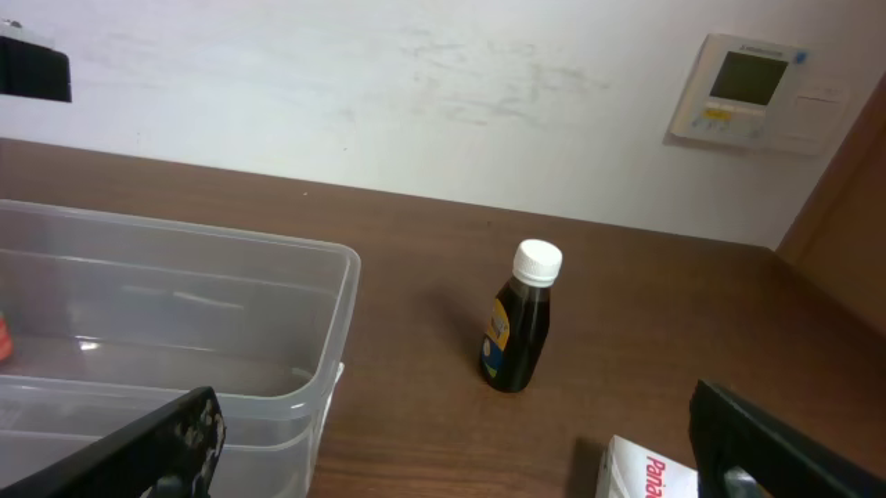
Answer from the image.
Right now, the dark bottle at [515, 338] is 227 mm from the gripper tips.
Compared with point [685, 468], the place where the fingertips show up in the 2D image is higher.
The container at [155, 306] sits 275 mm from the gripper's fingertips.
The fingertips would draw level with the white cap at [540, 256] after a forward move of 194 mm.
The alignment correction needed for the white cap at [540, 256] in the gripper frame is 65 mm right and 57 mm down.
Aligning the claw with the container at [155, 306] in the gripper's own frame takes 189 mm left and 87 mm down.
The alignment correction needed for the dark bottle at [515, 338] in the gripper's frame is 52 mm right and 117 mm down.
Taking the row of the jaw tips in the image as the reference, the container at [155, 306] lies above it.
